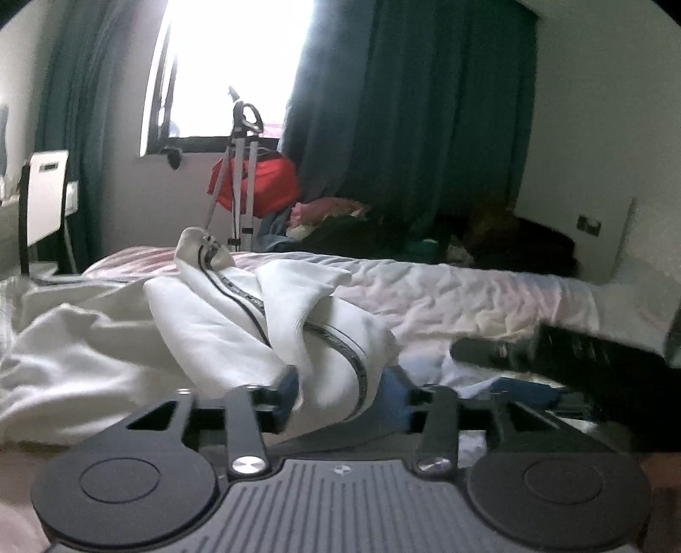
Input: Which is further off, the point at (309, 198) or the red bag at pixel (264, 183)? Answer in a sentence.
Output: Out of the point at (309, 198) and the red bag at pixel (264, 183), the one further from the camera is the point at (309, 198).
Input: How far does the point at (263, 217) lie from the point of view of this shot? Answer in a sentence.
Output: The distance from the camera to the point at (263, 217) is 1.37 m.
Input: From where this photo was taken, how far away is the tripod at pixel (241, 170)? Answer in a sentence.
Output: From where the picture was taken, the tripod at pixel (241, 170) is about 1.07 m away.
Input: Guess how far the point at (370, 125) is from the lens. Answer in a sentence.
Output: The camera sees the point at (370, 125) at a depth of 1.51 m.
Input: what depth is the bed at pixel (468, 298) at
Answer in a sentence.
Output: In camera coordinates, the bed at pixel (468, 298) has a depth of 0.67 m.
Input: Give me the depth of the point at (433, 457). Answer in a sentence.
Output: From where the picture was taken, the point at (433, 457) is about 0.06 m away.
Input: How far is the point at (111, 189) from where the picture was taken? Answer in a sentence.
Output: Looking through the camera, the point at (111, 189) is about 1.39 m away.
Input: Looking at this photo, what's the depth of the point at (373, 140)? Answer in a sentence.
Output: The point at (373, 140) is at a depth of 1.55 m.
